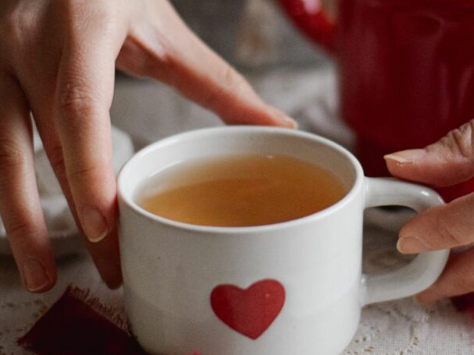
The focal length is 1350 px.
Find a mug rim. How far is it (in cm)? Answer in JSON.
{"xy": [242, 229], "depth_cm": 44.6}
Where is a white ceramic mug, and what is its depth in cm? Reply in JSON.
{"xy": [257, 266], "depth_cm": 44.9}
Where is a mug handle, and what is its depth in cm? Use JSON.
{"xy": [420, 263], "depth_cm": 50.3}
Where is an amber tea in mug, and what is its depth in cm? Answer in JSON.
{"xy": [242, 191], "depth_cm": 50.5}
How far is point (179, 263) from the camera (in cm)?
45.3
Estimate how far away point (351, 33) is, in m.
0.591
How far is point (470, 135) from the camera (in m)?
0.510
